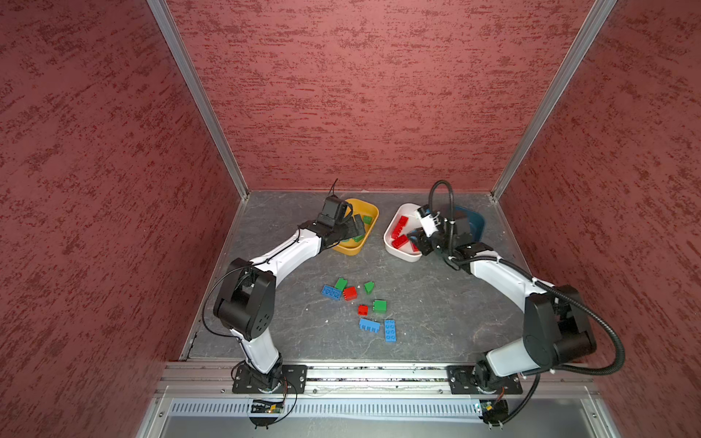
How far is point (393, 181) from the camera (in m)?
1.23
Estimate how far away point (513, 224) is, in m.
1.16
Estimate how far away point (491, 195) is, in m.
1.26
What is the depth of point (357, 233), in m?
0.84
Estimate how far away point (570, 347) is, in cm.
44.2
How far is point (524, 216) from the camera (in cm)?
107.6
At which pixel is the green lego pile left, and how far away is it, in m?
(340, 283), 0.922 m
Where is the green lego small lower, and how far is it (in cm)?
(369, 287), 91.6 cm
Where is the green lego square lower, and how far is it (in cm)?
(379, 306), 87.7 cm
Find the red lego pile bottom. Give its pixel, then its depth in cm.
(350, 294), 91.8 cm
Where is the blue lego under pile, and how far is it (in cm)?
(334, 294), 91.0 cm
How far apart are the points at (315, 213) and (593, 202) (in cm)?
95.3
